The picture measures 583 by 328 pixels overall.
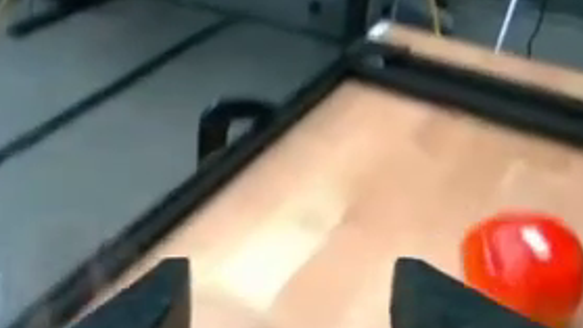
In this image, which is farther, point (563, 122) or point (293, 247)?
point (563, 122)

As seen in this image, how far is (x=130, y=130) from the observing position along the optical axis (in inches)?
90.69

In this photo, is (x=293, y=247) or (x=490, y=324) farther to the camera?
(x=293, y=247)

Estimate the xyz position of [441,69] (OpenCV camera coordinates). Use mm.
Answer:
(165, -104, 766)

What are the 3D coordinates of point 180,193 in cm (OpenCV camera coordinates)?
(-9.0, 2.4, 54.1)

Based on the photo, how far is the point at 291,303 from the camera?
467 millimetres

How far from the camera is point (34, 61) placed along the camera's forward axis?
105.57 inches

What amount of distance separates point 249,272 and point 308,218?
0.082 m

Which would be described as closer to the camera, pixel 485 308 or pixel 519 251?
pixel 485 308

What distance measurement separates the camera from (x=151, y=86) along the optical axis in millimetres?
2583

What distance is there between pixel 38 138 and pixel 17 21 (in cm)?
104.3

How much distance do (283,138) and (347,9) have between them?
5.696 ft

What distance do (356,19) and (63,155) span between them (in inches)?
41.91

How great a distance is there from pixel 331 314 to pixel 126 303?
391 millimetres

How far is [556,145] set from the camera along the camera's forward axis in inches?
26.46

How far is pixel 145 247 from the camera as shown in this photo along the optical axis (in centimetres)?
49.4

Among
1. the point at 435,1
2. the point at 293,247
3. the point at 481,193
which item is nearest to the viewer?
the point at 293,247

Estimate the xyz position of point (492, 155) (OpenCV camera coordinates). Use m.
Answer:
(0.185, -0.008, 0.646)

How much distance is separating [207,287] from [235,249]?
46mm

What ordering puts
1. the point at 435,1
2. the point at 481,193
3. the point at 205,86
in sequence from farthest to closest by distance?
the point at 435,1 > the point at 205,86 > the point at 481,193

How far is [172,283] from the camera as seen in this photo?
0.304 feet

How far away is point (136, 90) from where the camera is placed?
8.340 feet

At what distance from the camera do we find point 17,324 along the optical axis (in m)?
0.367
